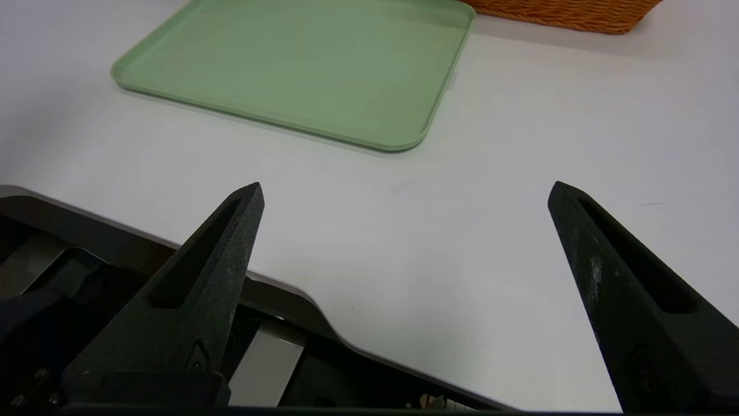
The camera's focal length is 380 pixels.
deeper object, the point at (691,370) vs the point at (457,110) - The point at (457,110).
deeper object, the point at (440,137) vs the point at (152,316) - The point at (440,137).
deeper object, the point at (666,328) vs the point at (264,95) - The point at (264,95).
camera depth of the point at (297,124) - 36.5 cm.
